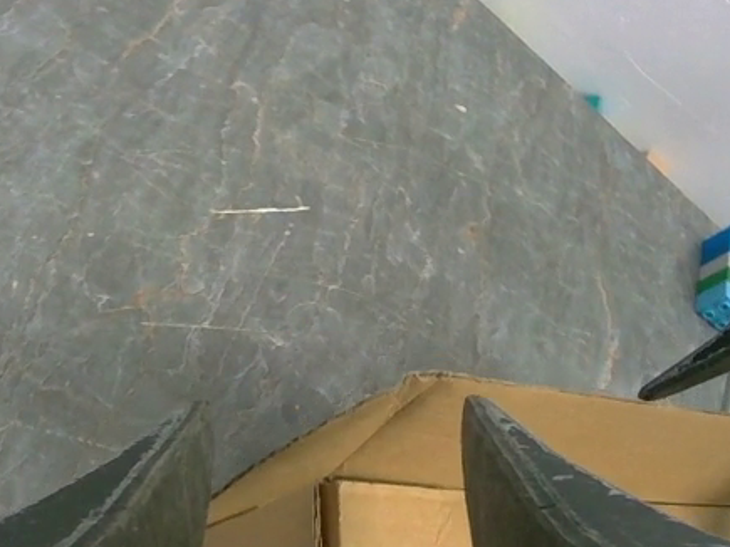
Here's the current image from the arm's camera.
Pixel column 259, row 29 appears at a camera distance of fifty-four centimetres.
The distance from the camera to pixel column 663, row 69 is seventy-two centimetres.
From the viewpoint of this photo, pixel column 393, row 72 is fifty-nine centimetres away.
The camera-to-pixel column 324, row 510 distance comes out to nineteen centimetres.
